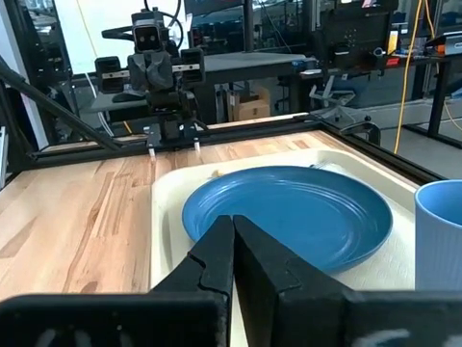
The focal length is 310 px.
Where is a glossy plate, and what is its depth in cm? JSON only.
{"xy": [320, 211], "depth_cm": 42.7}
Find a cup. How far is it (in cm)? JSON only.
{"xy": [461, 205], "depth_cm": 25.4}
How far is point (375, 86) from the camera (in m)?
3.635
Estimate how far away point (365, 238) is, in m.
0.351
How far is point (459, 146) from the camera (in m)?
2.794
